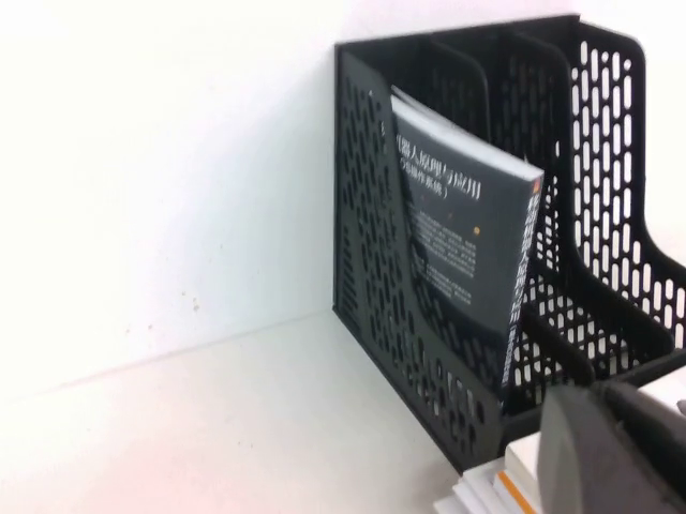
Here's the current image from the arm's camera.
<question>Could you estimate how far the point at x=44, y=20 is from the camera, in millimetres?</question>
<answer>448 millimetres</answer>
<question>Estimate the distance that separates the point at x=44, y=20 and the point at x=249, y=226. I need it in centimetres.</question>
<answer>23.1 centimetres</answer>
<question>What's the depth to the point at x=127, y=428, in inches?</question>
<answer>21.3 inches</answer>
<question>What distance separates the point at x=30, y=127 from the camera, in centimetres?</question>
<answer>47.6 centimetres</answer>
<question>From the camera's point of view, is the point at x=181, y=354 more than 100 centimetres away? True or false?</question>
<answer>false</answer>
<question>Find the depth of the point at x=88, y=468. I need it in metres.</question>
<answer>0.507 metres</answer>
